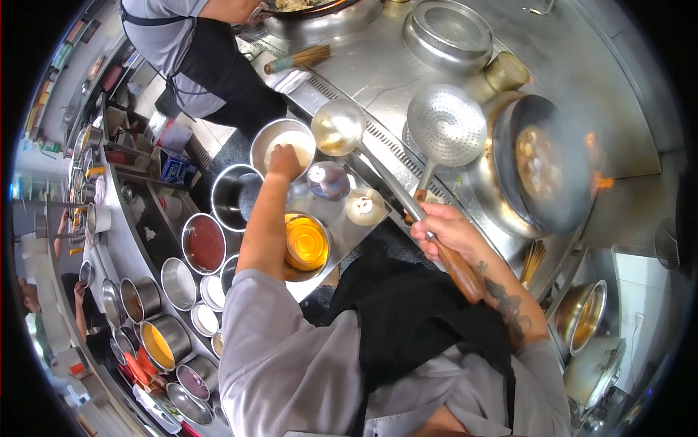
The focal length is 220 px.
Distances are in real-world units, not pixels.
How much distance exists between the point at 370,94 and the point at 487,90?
1.547 ft

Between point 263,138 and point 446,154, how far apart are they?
535mm

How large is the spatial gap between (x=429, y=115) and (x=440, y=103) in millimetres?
60

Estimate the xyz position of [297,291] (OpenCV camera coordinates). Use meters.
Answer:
(-0.162, 0.208, 0.644)

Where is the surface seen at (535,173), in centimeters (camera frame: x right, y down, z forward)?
(60.0, -16.0, 52.8)

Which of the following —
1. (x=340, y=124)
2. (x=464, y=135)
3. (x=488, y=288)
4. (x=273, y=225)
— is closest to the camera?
(x=488, y=288)

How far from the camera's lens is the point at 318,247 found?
645 millimetres

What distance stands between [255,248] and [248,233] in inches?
1.48

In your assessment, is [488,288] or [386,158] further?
[386,158]

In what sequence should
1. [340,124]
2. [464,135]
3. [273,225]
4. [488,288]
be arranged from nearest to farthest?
[488,288] < [273,225] < [340,124] < [464,135]

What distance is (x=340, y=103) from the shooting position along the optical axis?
20.24 inches

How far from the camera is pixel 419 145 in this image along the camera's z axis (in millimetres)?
614

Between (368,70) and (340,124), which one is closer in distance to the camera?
(340,124)

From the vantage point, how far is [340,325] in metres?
0.27

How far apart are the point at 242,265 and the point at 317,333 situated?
176 millimetres

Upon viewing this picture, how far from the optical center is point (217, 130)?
4.651ft

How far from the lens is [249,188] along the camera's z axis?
2.031 feet

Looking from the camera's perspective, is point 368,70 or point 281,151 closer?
point 281,151

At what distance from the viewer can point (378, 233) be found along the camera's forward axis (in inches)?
56.09

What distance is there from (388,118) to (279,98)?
1.427 ft

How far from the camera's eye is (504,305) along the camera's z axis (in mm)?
279

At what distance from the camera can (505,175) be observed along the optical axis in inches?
21.87

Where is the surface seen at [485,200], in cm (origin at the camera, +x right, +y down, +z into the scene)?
(44.8, -7.2, 64.6)
